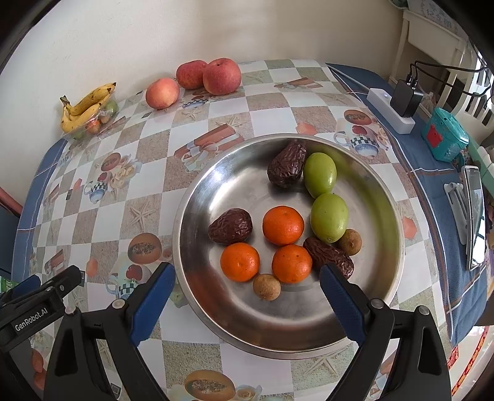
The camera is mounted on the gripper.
### How far off is the metal bowl from whoever took this picture? A rough figure will do.
It's 15 cm away.

### How wide does the hand have to open to take the orange at (x=292, y=262)? A rough figure will do.
Approximately 4 cm.

### Give me the depth of the green fruit at (x=330, y=209). A rough figure will do.
That's 16 cm.

### Tell me how far into the scene the wrinkled date at (x=232, y=227) sits, measured from the camera. A rough figure will do.
Around 18 cm.

